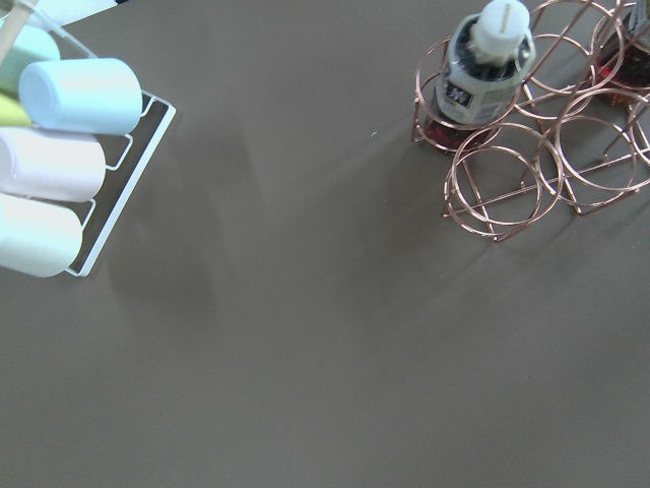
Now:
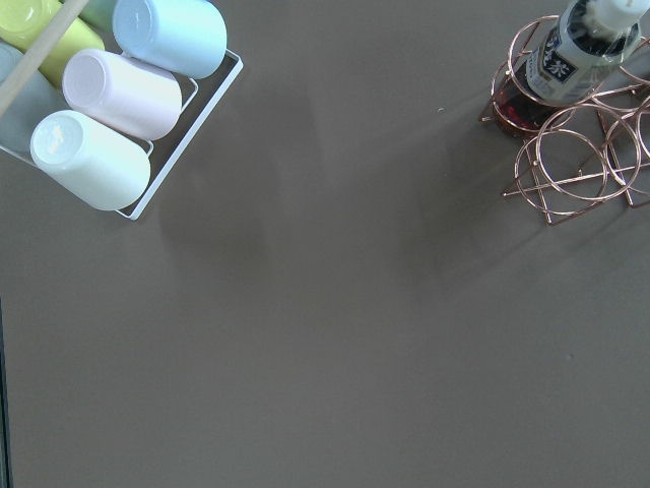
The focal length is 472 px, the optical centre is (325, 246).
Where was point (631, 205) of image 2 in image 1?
[579, 213]
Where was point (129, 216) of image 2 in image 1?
[78, 273]
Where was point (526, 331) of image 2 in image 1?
[479, 356]
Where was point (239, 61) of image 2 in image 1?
[170, 107]
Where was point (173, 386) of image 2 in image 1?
[134, 439]
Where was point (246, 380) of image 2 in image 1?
[203, 428]
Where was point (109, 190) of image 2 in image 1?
[39, 260]
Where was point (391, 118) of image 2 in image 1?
[325, 147]
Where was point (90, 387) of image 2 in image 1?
[58, 446]
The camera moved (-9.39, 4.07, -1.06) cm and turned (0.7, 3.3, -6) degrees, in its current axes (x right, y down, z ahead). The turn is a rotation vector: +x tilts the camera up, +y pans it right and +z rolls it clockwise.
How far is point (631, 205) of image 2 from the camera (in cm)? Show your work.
Same point in image 1: (579, 213)
Lens distortion: small
Without the rotation = (579, 213) rotated by (-0.7, -3.3, 6) degrees = (547, 244)
Disparity in x = 547 - 631 = -84 px
Pixels from centre = 547 - 325 = 222 px
Depth = (focal length × move right - pixels from centre × move ahead) / disparity = (472 × (-9.39) - 222 × (-1.06)) / (-84) = (-4432.08 - (-235.32)) / (-84) = -4196.76 / (-84) = 50.0 cm
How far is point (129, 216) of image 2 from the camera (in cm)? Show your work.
Same point in image 1: (78, 273)
Lens distortion: small
Without the rotation = (78, 273) rotated by (-0.7, -3.3, 6) degrees = (40, 251)
Disparity in x = 40 - 129 = -89 px
Pixels from centre = 40 - 325 = -285 px
Depth = (focal length × move right - pixels from centre × move ahead) / disparity = (472 × (-9.39) - (-285) × (-1.06)) / (-89) = (-4432.08 - 302.1) / (-89) = -4734.18 / (-89) = 53.2 cm
